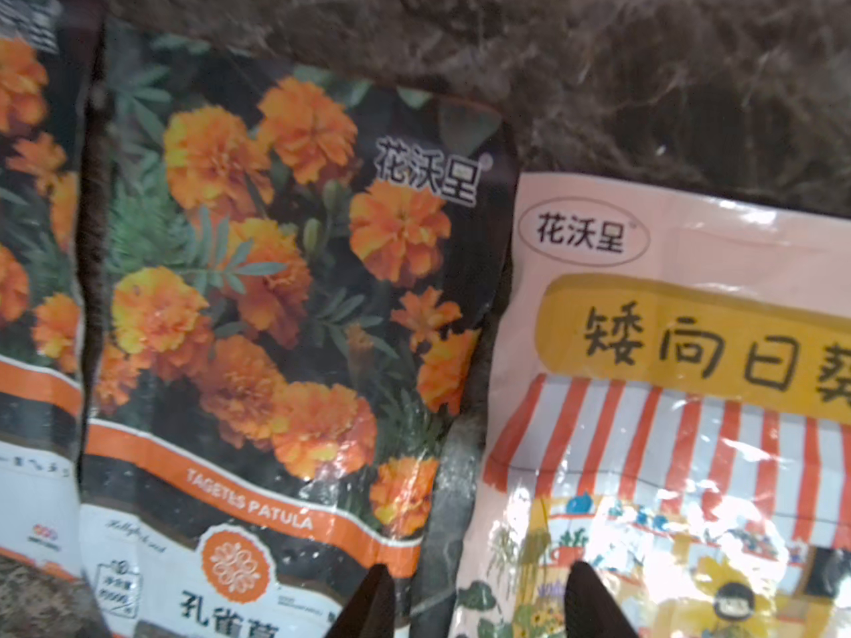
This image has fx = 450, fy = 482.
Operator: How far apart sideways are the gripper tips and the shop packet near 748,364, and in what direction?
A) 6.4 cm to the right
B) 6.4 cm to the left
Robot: A)
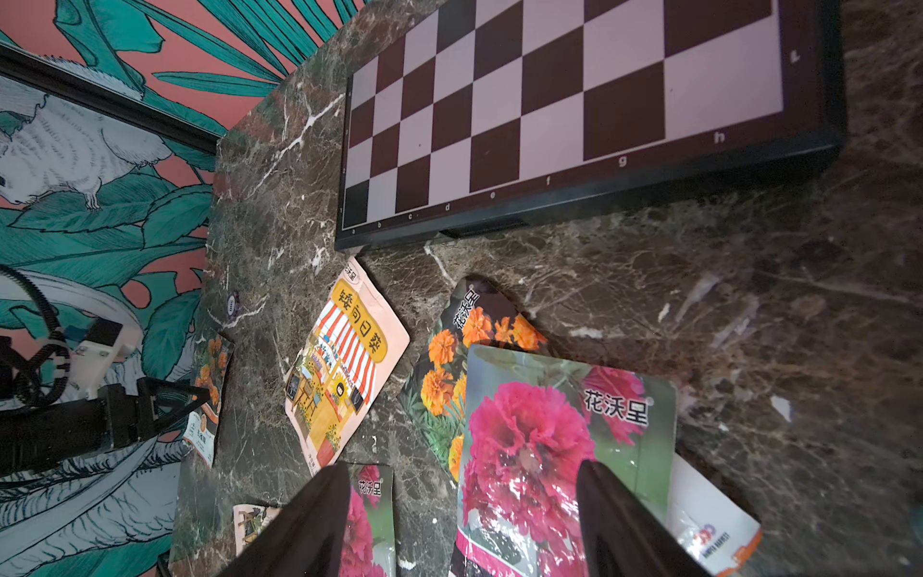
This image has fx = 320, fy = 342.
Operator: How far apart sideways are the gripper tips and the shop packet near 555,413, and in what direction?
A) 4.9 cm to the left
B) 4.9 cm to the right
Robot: B)
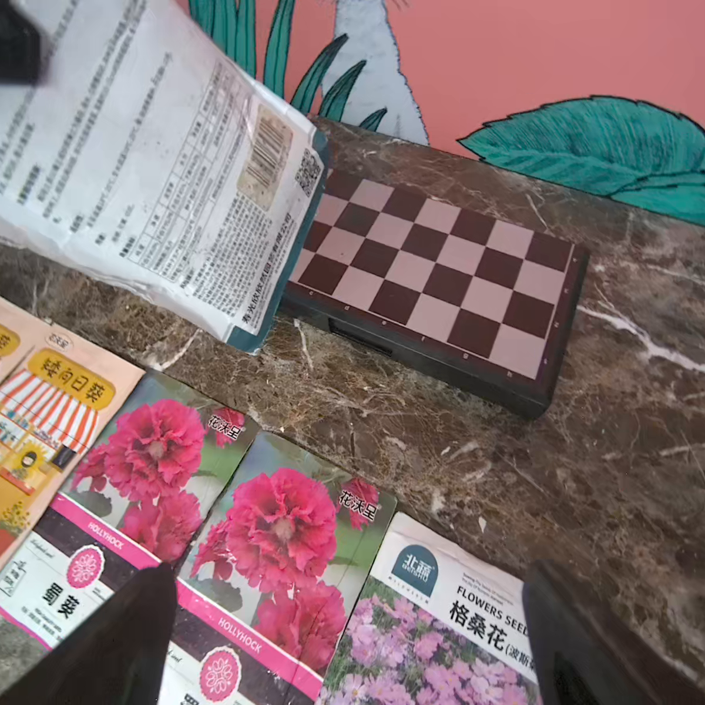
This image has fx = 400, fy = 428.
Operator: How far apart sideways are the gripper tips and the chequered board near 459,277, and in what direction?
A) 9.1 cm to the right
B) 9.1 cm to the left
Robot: A)
